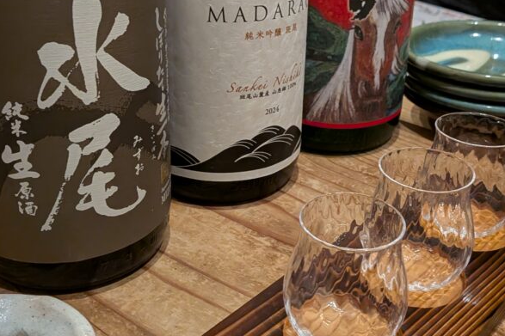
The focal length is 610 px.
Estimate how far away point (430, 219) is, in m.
0.263
